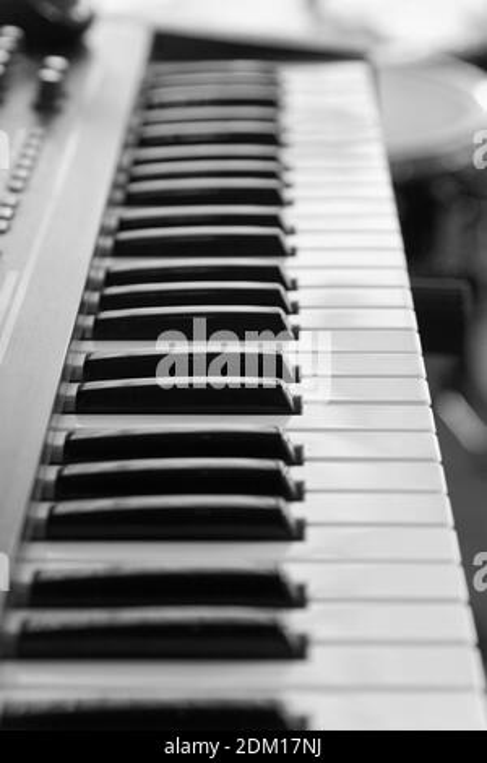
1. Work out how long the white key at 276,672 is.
Around 0.14 m long.
